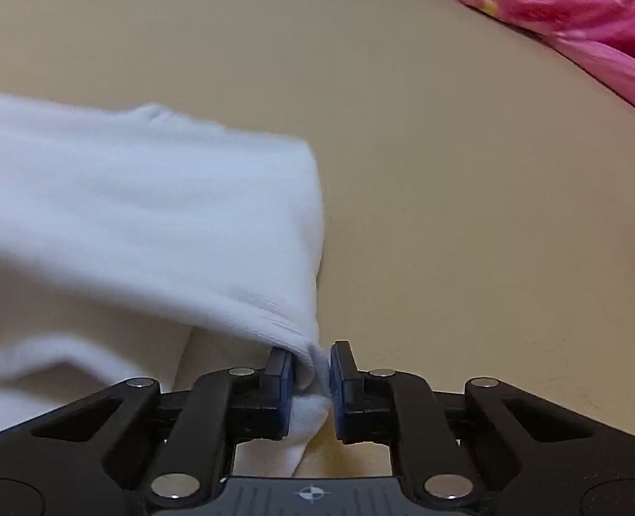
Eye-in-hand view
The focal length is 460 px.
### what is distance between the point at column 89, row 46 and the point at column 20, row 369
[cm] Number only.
43.4

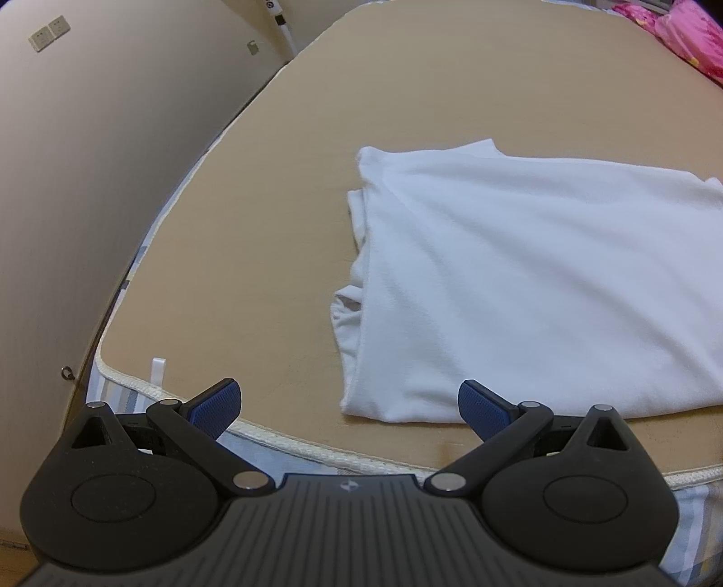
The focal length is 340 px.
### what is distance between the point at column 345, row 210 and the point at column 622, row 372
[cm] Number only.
32.1

